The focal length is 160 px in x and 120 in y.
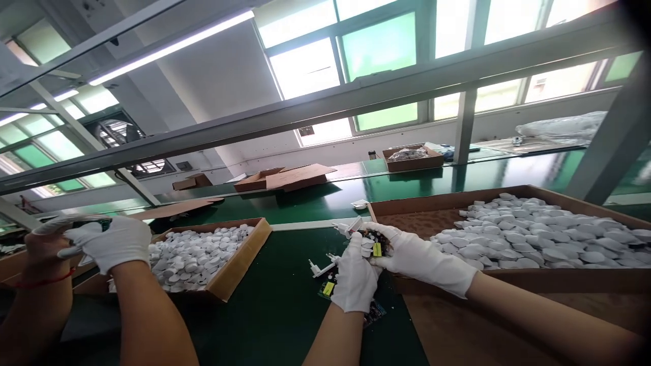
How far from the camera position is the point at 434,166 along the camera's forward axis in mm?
783

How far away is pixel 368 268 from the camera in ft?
0.769

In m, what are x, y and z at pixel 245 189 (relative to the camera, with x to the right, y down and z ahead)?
(-0.519, 0.068, 1.073)

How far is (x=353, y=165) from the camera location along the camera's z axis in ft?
3.751

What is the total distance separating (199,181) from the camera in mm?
2679

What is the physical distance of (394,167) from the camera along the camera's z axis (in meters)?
0.851

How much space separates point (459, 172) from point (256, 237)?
38.41 inches

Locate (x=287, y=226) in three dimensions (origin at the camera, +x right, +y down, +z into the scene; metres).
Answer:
(-0.123, 0.206, 0.555)

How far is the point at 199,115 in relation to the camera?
6.215ft

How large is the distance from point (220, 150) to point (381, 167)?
2.226 meters

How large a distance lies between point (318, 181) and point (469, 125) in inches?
29.33

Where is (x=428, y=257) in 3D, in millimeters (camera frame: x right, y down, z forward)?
(143, 134, 214)

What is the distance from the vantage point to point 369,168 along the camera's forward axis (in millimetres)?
1044

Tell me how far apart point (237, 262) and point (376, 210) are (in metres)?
0.383

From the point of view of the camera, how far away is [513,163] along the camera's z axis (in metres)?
2.202

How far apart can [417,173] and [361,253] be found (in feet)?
2.532

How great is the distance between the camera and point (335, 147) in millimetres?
2325
